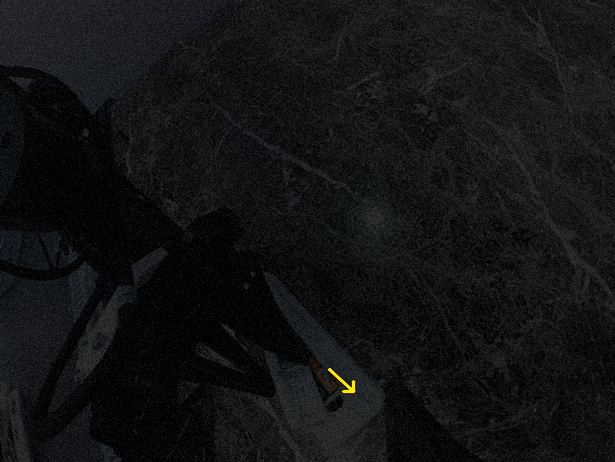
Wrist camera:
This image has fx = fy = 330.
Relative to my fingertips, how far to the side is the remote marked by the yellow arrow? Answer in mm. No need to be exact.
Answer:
32 right
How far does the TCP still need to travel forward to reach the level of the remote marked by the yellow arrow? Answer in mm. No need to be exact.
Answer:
59
